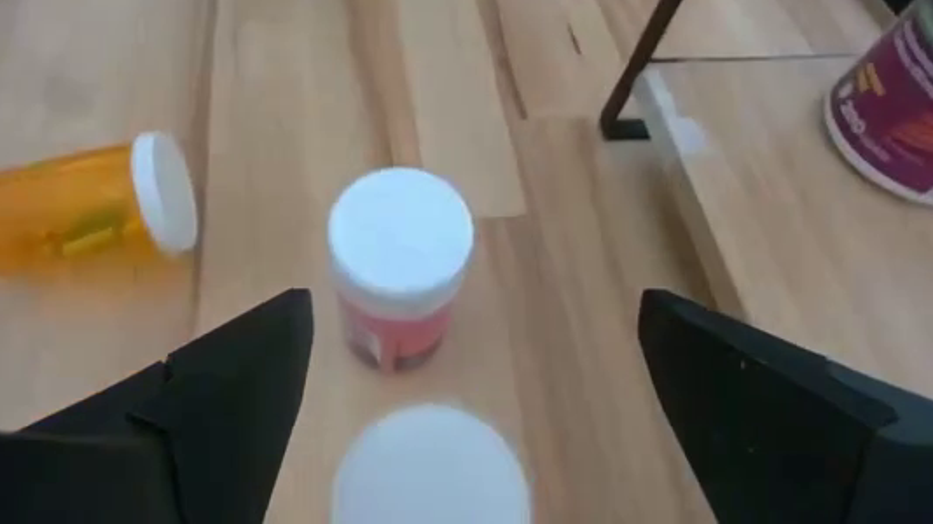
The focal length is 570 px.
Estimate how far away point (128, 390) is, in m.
0.066
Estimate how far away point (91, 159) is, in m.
0.197
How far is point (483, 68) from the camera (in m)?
0.283
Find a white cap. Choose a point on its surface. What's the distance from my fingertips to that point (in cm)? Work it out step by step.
Where the fingertips would meet: at (486, 308), depth ≈ 10.9 cm
White cap: at (430, 472), depth ≈ 12.9 cm
Forward = object depth − fingertip depth = 12.9 − 10.9 = 2.0 cm
Right of the fingertips ≈ -1.1 cm
Down from the fingertips ≈ 4.1 cm
Total distance = √(forward² + right² + down²) = √(2.0² + (-1.1)² + 4.1²) = 4.7 cm
